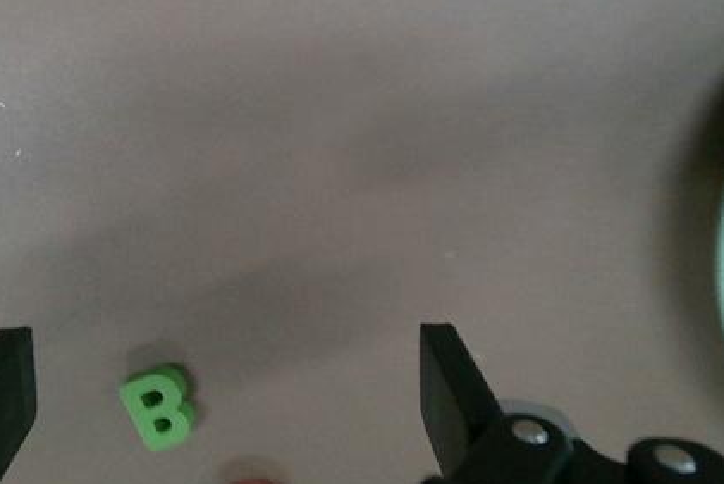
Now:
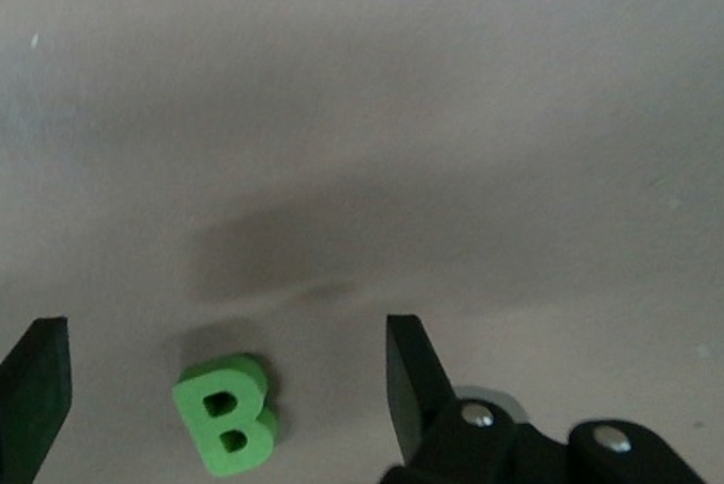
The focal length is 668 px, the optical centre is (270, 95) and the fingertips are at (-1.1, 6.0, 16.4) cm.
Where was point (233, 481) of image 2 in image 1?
[162, 454]
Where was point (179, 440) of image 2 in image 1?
[125, 423]
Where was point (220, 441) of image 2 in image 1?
[153, 425]
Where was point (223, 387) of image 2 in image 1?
[154, 388]
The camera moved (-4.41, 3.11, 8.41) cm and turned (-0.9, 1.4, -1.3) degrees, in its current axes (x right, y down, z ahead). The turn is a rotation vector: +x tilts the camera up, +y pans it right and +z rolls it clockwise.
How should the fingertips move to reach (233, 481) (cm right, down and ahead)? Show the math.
Same point in image 1: (162, 454)
Lens distortion: small
Without the rotation = (162, 454) rotated by (0.9, -1.4, 1.3) degrees = (138, 439)
Shift in x = 138 - 233 = -95 px
Pixels from centre = 138 - 270 = -132 px
Depth = (focal length * move right - pixels from centre * move ahead) / shift = (668 * (-4.41) - (-132) * 8.41) / (-95) = (-2945.88 - (-1110.12)) / (-95) = -1835.76 / (-95) = 19.3 cm
Right of the camera = (x - centre x) * depth / focal length = (233 - 270) * 19.3 / 668 = -1.1 cm
Down from the camera = (y - centre y) * depth / focal length = (481 - 95) * 19.3 / 668 = 11.2 cm
From the fingertips = (right, down, depth) - fingertips = (-1.1, 11.2, 19.3) - (-1.1, 6.0, 16.4) = (0.0, 5.2, 2.9) cm
If I closed now, would that point be between the fingertips? no
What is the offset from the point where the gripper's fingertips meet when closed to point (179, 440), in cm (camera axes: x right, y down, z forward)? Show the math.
Same point in image 1: (125, 423)
Lens distortion: small
Without the rotation = (125, 423) rotated by (0.9, -1.4, 1.3) degrees = (102, 408)
Shift in x = 102 - 179 = -77 px
Pixels from centre = 102 - 270 = -168 px
Depth = (focal length * move right - pixels from centre * move ahead) / shift = (668 * (-4.41) - (-168) * 8.41) / (-77) = (-2945.88 - (-1412.88)) / (-77) = -1533 / (-77) = 19.9 cm
Right of the camera = (x - centre x) * depth / focal length = (179 - 270) * 19.9 / 668 = -2.7 cm
Down from the camera = (y - centre y) * depth / focal length = (440 - 95) * 19.9 / 668 = 10.3 cm
From the fingertips = (right, down, depth) - fingertips = (-2.7, 10.3, 19.9) - (-1.1, 6.0, 16.4) = (-1.6, 4.3, 3.5) cm
If I closed now, would that point be between the fingertips? no
